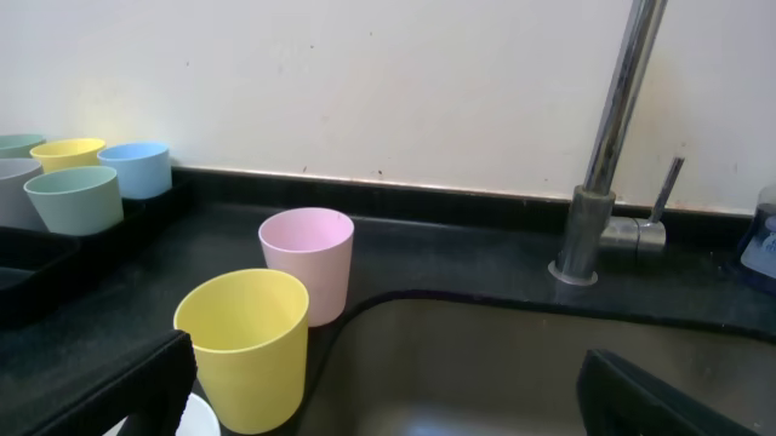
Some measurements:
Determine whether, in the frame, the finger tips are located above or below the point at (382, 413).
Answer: above
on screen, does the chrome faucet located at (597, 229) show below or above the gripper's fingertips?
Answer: above
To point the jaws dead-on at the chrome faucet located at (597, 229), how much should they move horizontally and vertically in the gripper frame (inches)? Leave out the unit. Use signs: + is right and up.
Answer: [+7.6, -4.1]
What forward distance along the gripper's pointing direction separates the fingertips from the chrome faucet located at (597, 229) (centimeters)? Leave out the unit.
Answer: 25.6
